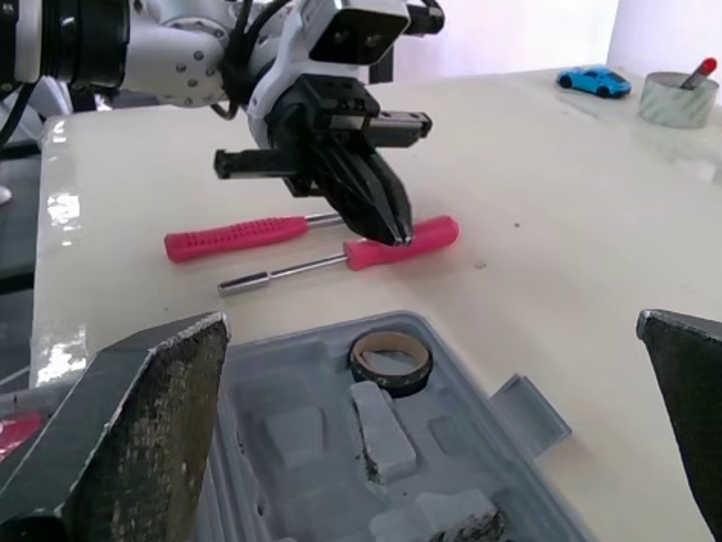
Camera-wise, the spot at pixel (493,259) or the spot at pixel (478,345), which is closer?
Should be the spot at pixel (478,345).
